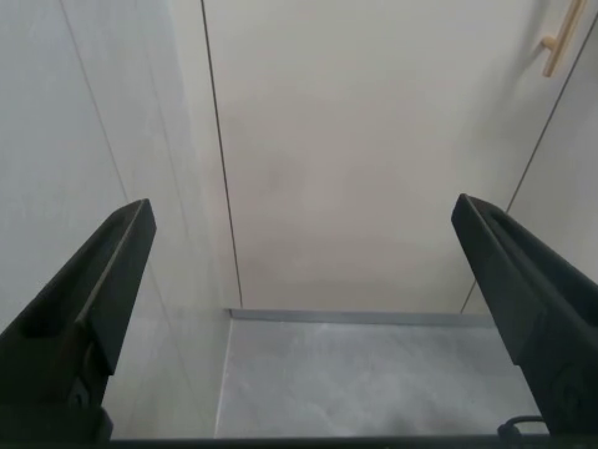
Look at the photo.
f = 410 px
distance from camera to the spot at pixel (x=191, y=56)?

17.2 in.

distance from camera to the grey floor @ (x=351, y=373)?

30.1 in.

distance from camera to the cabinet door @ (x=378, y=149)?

20.5 in.

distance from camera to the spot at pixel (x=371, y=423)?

28.0 in.

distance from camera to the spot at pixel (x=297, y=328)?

32.3 in.

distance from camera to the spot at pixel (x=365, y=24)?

16.5 in.

